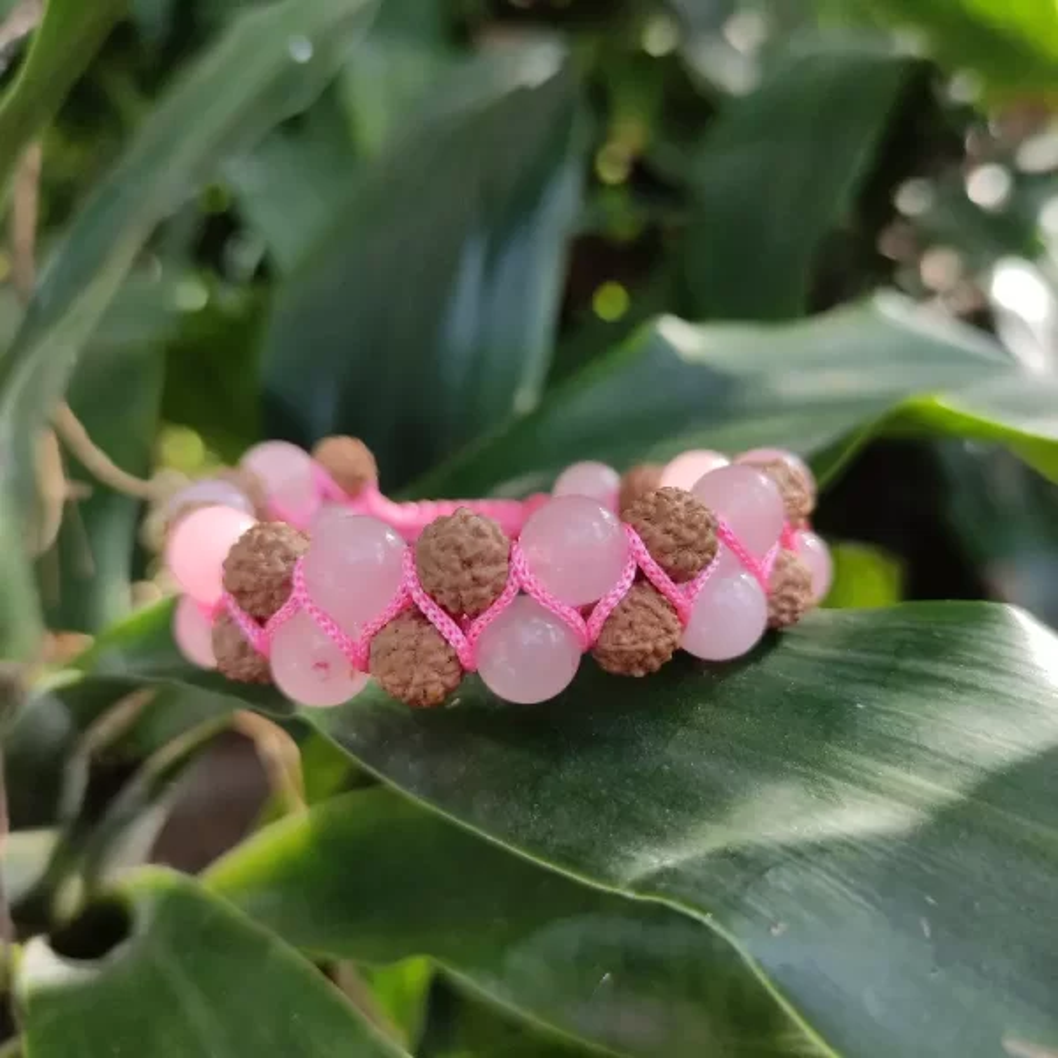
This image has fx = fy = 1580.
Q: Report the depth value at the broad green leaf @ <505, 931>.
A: 0.148m
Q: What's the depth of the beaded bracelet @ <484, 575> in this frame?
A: 0.135m
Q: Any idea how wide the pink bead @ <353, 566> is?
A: 0.011m
